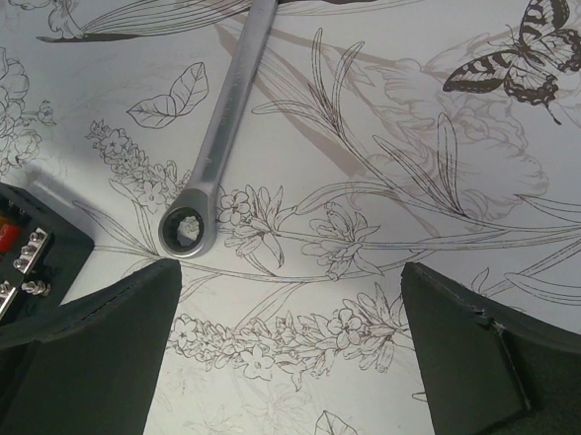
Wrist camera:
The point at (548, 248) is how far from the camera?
about 8.0 inches

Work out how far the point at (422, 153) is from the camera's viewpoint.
about 9.0 inches

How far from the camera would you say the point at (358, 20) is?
about 10.0 inches

